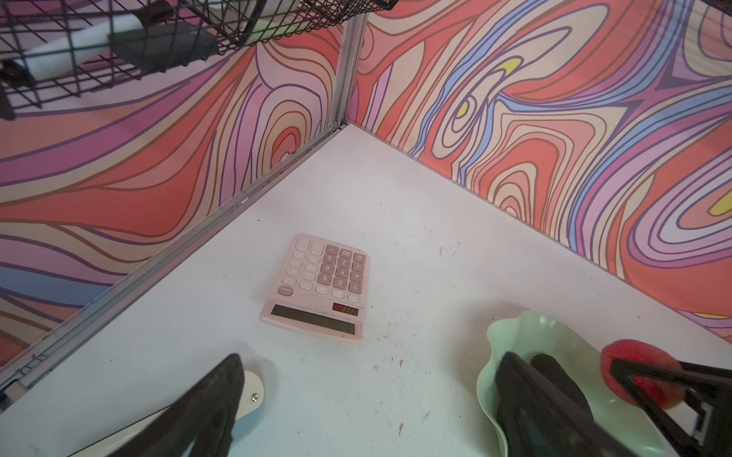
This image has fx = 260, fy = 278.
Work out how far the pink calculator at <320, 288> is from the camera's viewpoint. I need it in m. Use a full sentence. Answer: The camera sees the pink calculator at <320, 288> at a depth of 0.334 m.
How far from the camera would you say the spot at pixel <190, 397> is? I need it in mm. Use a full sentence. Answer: The z-distance from the camera to the spot at pixel <190, 397> is 71 mm.
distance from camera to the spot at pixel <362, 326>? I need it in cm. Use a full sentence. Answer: The spot at pixel <362, 326> sits 31.3 cm from the camera.
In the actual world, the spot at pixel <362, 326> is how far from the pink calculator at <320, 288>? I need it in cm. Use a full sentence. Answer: A straight line from the spot at pixel <362, 326> to the pink calculator at <320, 288> would be 7.0 cm long.
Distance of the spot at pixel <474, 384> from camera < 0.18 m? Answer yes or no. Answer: No
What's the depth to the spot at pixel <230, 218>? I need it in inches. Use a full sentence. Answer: In camera coordinates, the spot at pixel <230, 218> has a depth of 15.4 in.
